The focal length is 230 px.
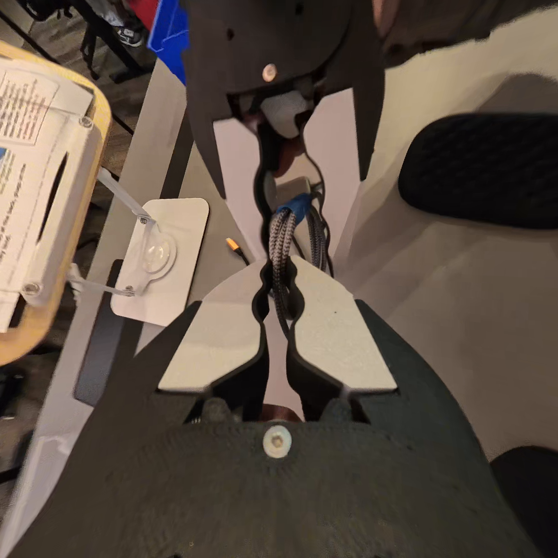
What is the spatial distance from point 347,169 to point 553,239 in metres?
0.274

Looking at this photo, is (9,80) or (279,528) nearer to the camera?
(279,528)

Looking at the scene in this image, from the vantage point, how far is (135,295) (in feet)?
1.344

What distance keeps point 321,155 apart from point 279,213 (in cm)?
3.6

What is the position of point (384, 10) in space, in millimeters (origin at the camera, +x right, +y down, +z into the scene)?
(69, -176, 154)

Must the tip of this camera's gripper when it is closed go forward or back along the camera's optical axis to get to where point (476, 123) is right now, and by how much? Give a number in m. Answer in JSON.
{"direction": "forward", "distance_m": 0.130}

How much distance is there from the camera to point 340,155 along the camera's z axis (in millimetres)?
119

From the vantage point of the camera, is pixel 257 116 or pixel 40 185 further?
pixel 40 185

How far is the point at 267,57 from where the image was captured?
10.6 centimetres

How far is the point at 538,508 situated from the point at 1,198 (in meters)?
0.553

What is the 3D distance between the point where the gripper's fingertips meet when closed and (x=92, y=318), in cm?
46.9

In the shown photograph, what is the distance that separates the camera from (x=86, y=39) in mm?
2204

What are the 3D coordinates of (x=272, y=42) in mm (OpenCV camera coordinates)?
(-3, -104, 103)

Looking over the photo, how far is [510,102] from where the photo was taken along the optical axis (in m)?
0.282

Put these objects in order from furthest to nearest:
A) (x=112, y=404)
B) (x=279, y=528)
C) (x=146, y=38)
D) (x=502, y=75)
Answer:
(x=146, y=38)
(x=502, y=75)
(x=112, y=404)
(x=279, y=528)

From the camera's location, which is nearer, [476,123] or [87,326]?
[476,123]

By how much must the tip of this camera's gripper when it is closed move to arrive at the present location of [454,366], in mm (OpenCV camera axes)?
(182, 101, 101)

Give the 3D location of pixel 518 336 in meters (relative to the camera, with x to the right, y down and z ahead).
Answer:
(0.237, 0.057, 0.232)

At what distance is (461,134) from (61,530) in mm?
404

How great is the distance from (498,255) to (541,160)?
10.4 centimetres

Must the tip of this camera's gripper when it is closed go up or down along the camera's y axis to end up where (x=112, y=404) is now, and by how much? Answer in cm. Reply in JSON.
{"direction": "down", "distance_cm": 4.2}

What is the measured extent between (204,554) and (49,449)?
1.278ft

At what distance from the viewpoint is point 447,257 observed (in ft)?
0.881

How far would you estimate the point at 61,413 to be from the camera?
16.11 inches

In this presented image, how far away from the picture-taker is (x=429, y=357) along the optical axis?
0.252 m

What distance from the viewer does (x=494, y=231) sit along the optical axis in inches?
10.18

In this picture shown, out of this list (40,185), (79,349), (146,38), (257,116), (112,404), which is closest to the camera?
(112,404)
